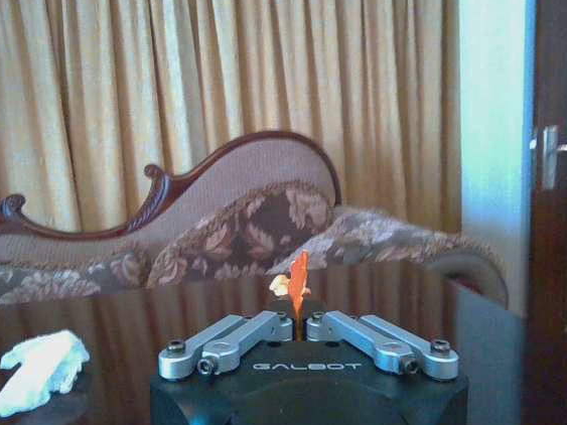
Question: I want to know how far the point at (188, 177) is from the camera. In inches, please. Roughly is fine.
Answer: Around 67 inches.

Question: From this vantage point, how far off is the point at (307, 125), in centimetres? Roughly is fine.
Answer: It's about 231 centimetres away.

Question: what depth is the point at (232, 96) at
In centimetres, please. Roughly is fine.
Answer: Its depth is about 218 centimetres.

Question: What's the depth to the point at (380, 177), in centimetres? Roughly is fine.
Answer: I'd estimate 244 centimetres.

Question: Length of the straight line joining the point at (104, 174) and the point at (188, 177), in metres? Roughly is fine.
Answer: Straight line: 0.69 metres.

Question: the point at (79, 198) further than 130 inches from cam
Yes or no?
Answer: No

